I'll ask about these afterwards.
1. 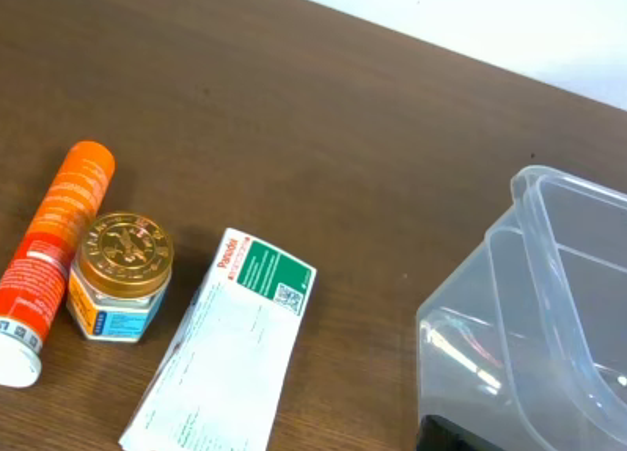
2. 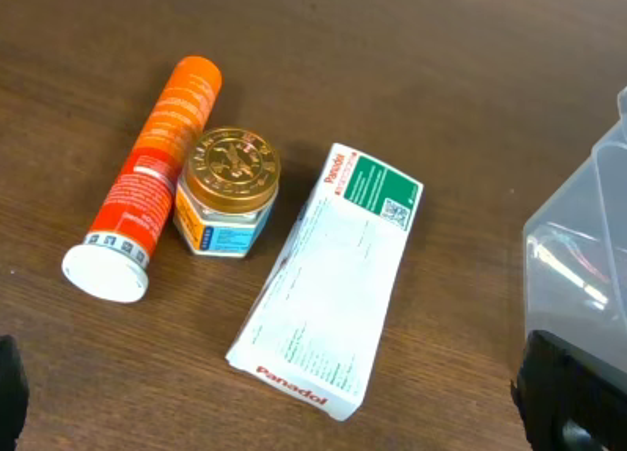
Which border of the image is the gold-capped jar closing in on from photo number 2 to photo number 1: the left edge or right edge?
left edge
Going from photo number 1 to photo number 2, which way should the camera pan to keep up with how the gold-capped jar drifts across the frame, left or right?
right
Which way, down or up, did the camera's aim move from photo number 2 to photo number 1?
up
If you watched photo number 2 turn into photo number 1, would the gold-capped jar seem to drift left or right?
left
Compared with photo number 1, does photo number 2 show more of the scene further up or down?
down
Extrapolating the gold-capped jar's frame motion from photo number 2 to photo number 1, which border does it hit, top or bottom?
bottom
